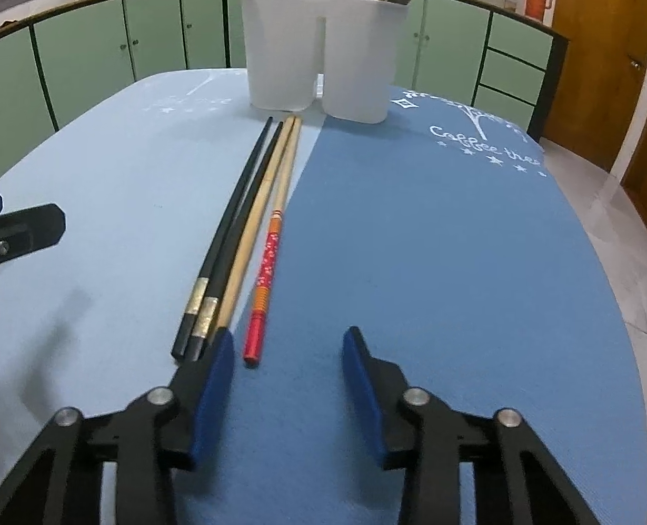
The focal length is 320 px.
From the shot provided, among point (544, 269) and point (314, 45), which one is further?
point (314, 45)

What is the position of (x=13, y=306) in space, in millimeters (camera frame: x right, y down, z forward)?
(-171, 26, 116)

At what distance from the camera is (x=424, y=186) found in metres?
0.218

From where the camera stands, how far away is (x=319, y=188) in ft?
0.668

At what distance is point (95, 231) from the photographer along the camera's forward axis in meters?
0.161

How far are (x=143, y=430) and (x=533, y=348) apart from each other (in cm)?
16.7

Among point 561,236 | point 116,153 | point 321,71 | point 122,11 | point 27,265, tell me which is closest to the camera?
point 27,265

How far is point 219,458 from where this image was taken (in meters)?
0.094

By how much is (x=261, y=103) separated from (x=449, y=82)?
5.635 ft

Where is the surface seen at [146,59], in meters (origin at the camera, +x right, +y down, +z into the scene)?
(-0.893, -1.069, 1.250)

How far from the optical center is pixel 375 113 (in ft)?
0.927

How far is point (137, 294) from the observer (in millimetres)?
136

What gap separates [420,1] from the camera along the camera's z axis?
49.50 inches

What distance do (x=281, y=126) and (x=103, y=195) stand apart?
159mm

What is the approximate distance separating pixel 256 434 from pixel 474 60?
6.391 feet

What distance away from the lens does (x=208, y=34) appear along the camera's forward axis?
62.91 inches

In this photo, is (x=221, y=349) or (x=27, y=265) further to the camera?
(x=27, y=265)
